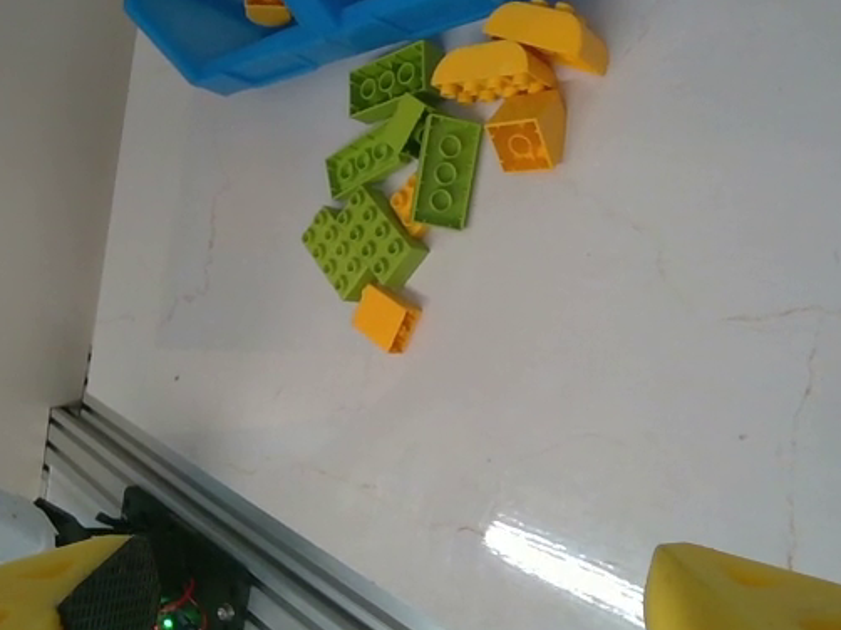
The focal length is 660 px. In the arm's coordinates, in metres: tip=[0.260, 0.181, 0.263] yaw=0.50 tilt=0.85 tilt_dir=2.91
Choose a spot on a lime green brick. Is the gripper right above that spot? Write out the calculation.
Lime green brick: at (397, 74)
Spot straight below the gripper: (773, 440)
Error right in the picture ≈ -0.200 m
Error up in the picture ≈ 0.218 m
Picture right, in the arm's axes = (cos(yaw), sin(yaw)) = (cos(0.50), sin(0.50)) = (0.878, 0.479)
Picture up, in the arm's axes = (-sin(yaw), cos(yaw)) = (-0.479, 0.878)
Move = error right × picture right + error up × picture up = -0.200 × (0.878, 0.479) + 0.218 × (-0.479, 0.878) = (-0.280, 0.096) m
Target = tip + move = (0.260, 0.181) + (-0.280, 0.096) = (-0.020, 0.277) m
Distance to move = √((-0.280)² + 0.096²) = 0.296 m
Lined up (within 0.02 m)? 0.296 ≥ 0.02, so no
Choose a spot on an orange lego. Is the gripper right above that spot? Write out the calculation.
Orange lego: at (495, 69)
Spot straight below the gripper: (773, 440)
Error right in the picture ≈ -0.119 m
Error up in the picture ≈ 0.191 m
Picture right, in the arm's axes = (cos(yaw), sin(yaw)) = (cos(0.50), sin(0.50)) = (0.878, 0.479)
Picture up, in the arm's axes = (-sin(yaw), cos(yaw)) = (-0.479, 0.878)
Move = error right × picture right + error up × picture up = -0.119 × (0.878, 0.479) + 0.191 × (-0.479, 0.878) = (-0.196, 0.111) m
Target = tip + move = (0.260, 0.181) + (-0.196, 0.111) = (0.064, 0.292) m
Distance to move = √((-0.196)² + 0.111²) = 0.225 m
Lined up (within 0.02 m)? 0.225 ≥ 0.02, so no
